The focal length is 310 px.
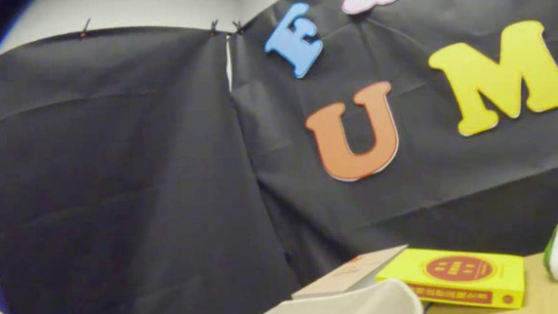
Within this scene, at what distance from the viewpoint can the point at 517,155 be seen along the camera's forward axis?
65.1 cm

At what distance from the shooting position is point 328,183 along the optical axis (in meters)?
1.084

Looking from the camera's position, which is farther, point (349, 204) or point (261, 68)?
point (261, 68)

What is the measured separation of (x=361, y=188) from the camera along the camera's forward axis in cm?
98.5

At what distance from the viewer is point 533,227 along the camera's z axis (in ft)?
1.970

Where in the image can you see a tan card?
[347, 273]

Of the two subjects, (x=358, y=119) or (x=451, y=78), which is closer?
(x=451, y=78)

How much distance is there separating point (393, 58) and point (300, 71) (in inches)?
14.55

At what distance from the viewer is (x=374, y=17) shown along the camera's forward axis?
0.983 m

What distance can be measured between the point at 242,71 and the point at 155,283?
3.291 ft

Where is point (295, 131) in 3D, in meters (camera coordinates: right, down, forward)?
(0.057, -0.109, 1.193)

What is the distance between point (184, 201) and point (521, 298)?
104.6 centimetres

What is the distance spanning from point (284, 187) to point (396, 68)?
0.612m

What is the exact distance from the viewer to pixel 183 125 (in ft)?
3.980

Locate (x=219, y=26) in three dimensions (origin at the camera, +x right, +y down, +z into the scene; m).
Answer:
(-0.401, -0.776, 1.505)

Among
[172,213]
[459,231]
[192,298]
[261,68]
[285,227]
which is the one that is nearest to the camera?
[459,231]

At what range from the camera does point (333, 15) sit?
1.105m

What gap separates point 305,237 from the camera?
3.694 ft

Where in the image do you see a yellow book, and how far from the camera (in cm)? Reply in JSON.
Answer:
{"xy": [458, 278], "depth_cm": 41.8}
